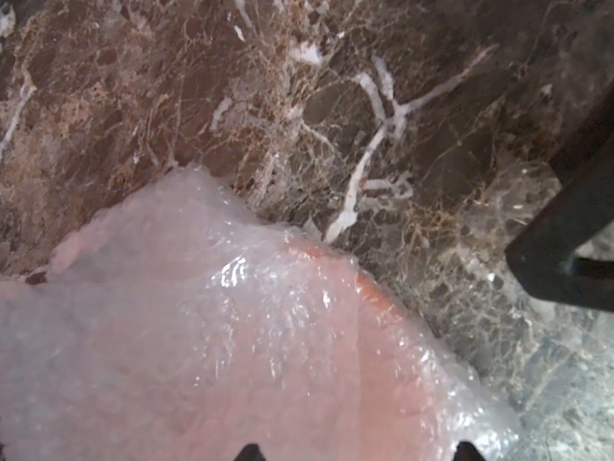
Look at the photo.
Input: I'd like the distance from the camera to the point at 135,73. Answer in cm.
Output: 20.2cm
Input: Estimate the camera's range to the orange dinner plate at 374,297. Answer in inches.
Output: 5.8in
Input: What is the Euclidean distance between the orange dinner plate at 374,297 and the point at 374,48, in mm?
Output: 100mm
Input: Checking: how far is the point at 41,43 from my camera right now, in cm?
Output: 22.1cm
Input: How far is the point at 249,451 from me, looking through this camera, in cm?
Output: 9.2cm
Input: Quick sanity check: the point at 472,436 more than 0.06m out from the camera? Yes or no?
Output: yes
